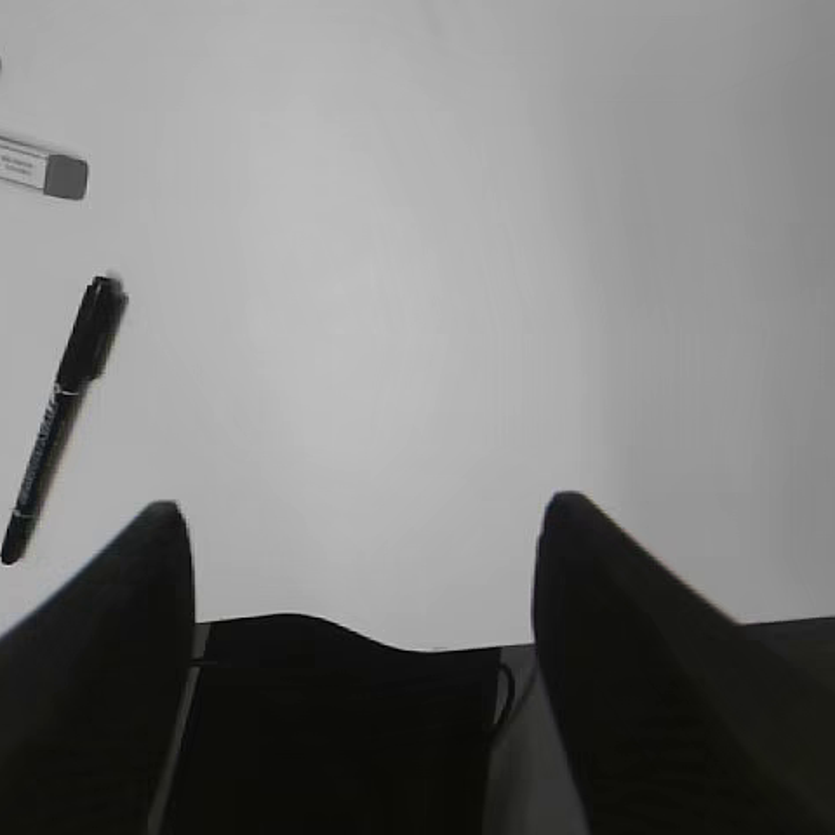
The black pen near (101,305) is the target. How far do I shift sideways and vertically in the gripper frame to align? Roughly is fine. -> Left 10 cm and down 4 cm
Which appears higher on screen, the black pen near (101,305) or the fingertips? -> The black pen near (101,305)
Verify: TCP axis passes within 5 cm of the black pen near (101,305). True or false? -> False
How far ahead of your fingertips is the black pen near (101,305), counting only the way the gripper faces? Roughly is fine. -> 22 cm
